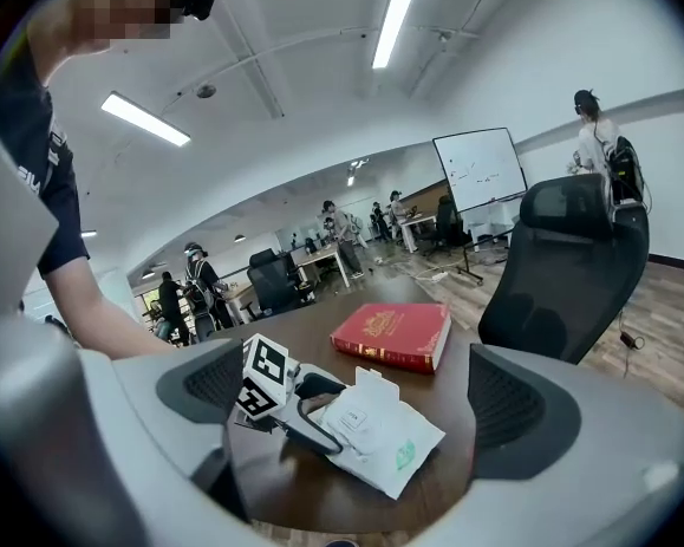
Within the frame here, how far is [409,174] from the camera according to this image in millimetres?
4056

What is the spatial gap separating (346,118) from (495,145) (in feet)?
7.921

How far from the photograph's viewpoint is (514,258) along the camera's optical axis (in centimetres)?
52.3

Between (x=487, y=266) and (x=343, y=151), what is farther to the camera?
(x=343, y=151)

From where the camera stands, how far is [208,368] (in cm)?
7.3

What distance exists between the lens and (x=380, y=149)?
2617 millimetres

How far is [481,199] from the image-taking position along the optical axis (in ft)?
5.512

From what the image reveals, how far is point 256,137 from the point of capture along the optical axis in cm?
254.5

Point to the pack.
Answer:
[386, 435]

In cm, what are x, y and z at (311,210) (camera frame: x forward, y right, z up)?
(433.2, -78.9, 157.8)

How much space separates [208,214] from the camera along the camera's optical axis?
283.6 cm

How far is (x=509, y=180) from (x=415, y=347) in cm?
268.8

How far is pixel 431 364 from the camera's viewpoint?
0.283 m

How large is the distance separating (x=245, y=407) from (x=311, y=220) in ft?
14.771

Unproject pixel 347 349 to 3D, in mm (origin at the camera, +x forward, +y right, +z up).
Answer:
(435, 14, -191)

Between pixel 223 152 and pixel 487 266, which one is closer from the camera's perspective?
pixel 487 266

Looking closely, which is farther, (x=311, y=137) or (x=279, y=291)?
(x=311, y=137)

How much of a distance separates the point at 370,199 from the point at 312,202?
153.1cm
